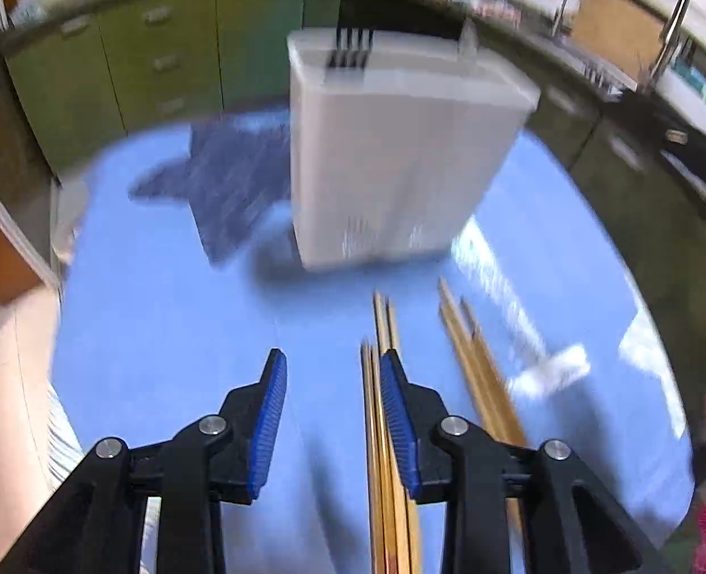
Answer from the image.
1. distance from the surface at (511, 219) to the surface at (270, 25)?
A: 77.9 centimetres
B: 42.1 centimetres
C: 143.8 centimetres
C
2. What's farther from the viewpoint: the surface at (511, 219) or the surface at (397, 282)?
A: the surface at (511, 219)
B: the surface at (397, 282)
A
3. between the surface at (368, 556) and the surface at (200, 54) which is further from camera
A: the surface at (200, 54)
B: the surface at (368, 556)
A
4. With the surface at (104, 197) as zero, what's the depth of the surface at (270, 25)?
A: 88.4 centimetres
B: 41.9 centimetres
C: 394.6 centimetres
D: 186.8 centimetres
A
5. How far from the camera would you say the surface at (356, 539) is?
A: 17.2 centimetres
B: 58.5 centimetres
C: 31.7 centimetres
A
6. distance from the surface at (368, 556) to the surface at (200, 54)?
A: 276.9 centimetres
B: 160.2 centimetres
B
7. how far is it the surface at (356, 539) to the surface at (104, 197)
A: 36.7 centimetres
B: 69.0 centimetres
A
